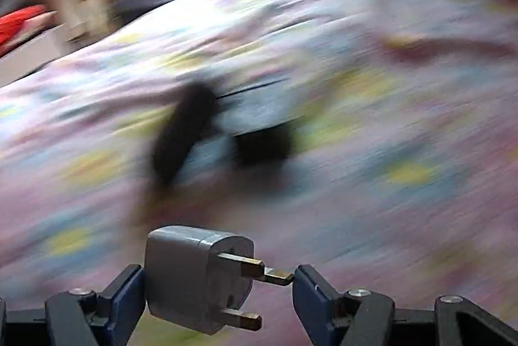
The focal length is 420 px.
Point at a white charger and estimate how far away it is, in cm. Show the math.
Position in the image: (200, 272)
Edges: (208, 334), (223, 232)
Apparent size = √((223 - 208)² + (334 - 232)²) = 103 px
True size ≈ 3.3 cm
Depth = focal length · true size / apparent size = 420 · 3.3 / 103 = 13.5 cm
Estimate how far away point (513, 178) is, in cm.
20.0
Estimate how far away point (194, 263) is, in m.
0.128
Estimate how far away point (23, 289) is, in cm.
25.4
